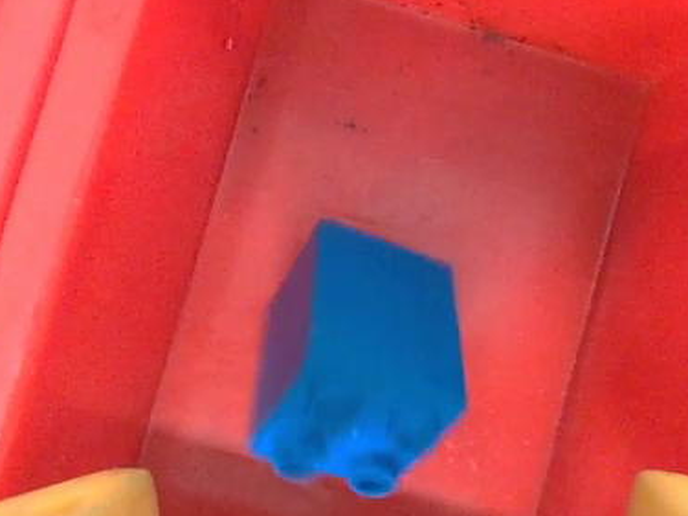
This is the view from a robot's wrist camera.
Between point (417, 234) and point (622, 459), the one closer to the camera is point (622, 459).
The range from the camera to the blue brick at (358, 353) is 13.6 centimetres.
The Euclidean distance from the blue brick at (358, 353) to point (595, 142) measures 8.8 centimetres.
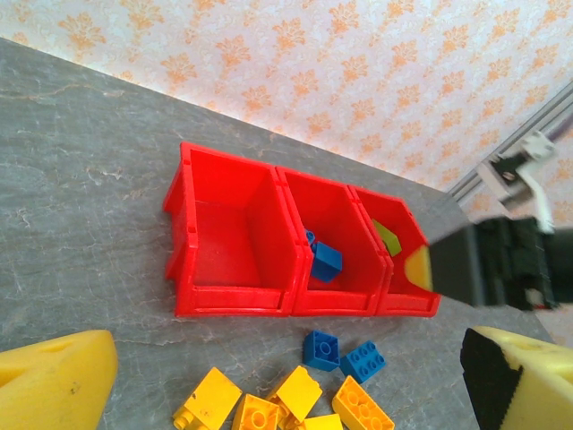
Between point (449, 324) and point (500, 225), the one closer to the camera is point (500, 225).
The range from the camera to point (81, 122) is 44.1 centimetres.
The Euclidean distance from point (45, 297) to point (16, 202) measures 10.6 centimetres.
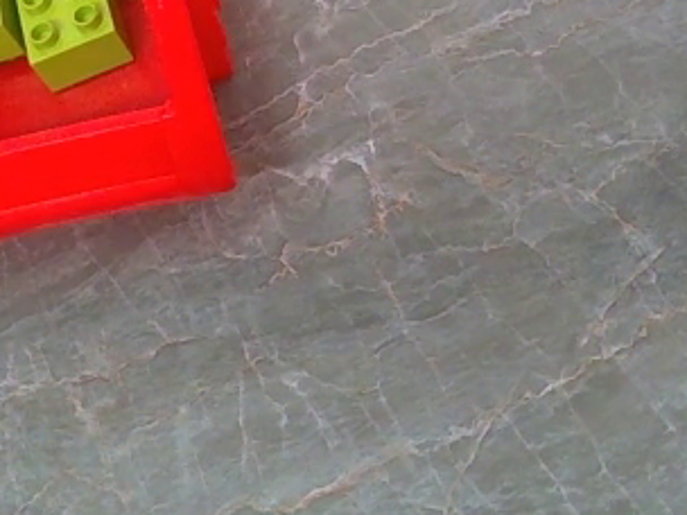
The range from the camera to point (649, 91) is 27.1 centimetres.
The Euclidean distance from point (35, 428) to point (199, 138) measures 10.2 centimetres.
